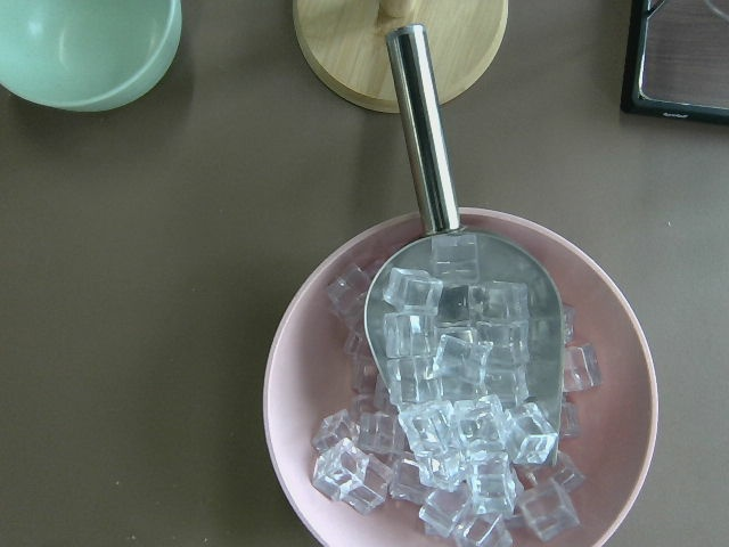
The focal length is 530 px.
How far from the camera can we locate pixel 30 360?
0.379 m

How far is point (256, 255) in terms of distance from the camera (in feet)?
1.231

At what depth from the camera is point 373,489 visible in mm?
305

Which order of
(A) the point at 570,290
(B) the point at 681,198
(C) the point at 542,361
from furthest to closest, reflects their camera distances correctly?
(B) the point at 681,198 > (A) the point at 570,290 > (C) the point at 542,361

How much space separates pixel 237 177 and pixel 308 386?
16.1cm

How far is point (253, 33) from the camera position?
38.3 cm

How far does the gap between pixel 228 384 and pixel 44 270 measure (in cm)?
15.8

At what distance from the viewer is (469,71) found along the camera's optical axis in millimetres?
365

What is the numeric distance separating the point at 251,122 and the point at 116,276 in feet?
0.484

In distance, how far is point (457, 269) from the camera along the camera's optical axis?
278 mm

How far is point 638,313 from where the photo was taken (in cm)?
36.3

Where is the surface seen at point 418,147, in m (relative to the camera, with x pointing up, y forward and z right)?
(0.058, 0.248, 0.025)

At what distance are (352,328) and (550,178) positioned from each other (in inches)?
6.97

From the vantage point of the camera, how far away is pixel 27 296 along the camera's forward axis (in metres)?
0.381

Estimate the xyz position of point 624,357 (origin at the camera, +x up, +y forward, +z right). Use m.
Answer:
(-0.046, 0.282, 0.140)

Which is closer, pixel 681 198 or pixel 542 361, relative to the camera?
pixel 542 361

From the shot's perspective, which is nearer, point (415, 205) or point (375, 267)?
point (375, 267)

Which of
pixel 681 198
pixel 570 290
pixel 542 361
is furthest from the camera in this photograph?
pixel 681 198

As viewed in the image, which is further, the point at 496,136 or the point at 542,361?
the point at 496,136

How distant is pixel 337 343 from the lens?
1.125 feet

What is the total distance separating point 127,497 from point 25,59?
1.034ft

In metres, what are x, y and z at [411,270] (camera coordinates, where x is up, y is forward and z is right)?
(0.000, 0.278, 0.025)

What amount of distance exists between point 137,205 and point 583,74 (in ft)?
1.093
